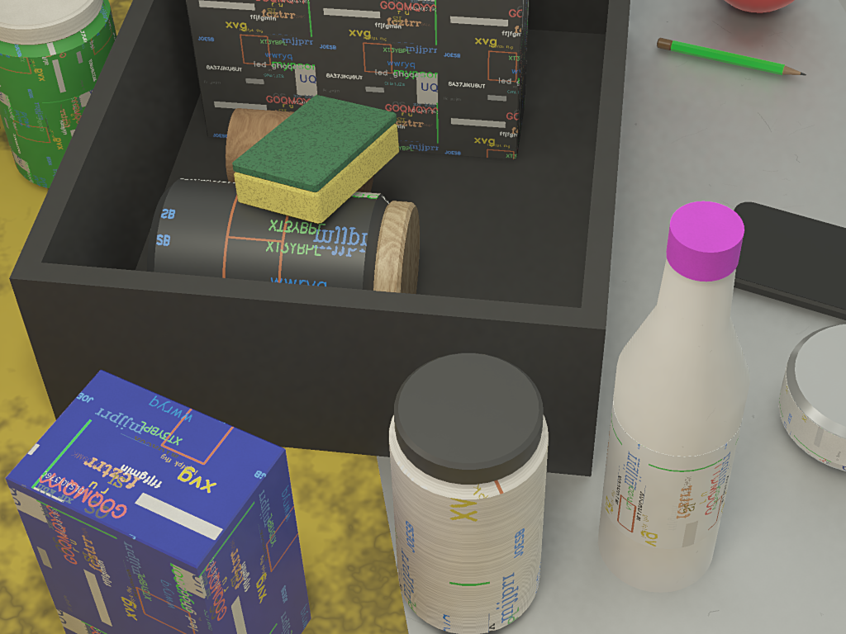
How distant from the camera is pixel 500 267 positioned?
0.915 m

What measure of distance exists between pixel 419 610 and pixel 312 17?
1.244ft

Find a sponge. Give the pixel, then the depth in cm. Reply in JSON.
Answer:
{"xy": [316, 158], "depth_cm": 81.1}

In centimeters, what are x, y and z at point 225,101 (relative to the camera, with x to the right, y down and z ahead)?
(-12.8, -14.1, 97.6)

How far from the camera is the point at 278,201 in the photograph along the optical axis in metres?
0.811

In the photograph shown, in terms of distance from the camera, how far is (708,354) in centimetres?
64.4

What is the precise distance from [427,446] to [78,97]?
1.286 feet

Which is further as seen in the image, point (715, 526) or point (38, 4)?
point (38, 4)

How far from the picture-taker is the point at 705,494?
0.704 m

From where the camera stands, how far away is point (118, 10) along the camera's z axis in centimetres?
110.8

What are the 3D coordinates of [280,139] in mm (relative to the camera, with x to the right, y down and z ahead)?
(-79, -99, 831)

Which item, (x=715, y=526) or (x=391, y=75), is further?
(x=391, y=75)

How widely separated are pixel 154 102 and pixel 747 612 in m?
0.469

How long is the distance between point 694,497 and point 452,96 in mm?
350

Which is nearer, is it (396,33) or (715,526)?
(715,526)

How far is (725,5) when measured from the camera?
3.585ft

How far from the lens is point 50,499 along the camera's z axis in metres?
0.638

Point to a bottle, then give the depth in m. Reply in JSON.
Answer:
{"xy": [677, 412], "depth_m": 0.658}

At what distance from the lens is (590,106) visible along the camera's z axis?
1015 millimetres
